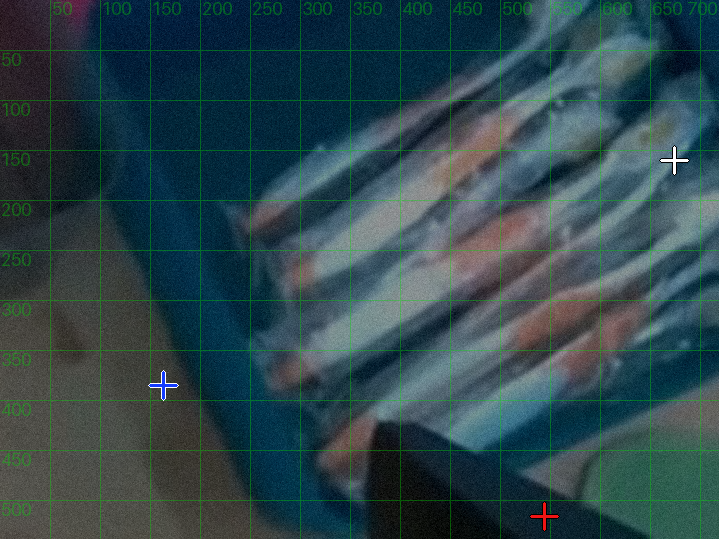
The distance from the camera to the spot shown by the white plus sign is 45.1 centimetres.
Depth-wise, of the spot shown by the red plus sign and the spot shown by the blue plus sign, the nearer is the spot shown by the red plus sign.
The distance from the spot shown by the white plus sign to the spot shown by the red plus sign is 37.9 centimetres.
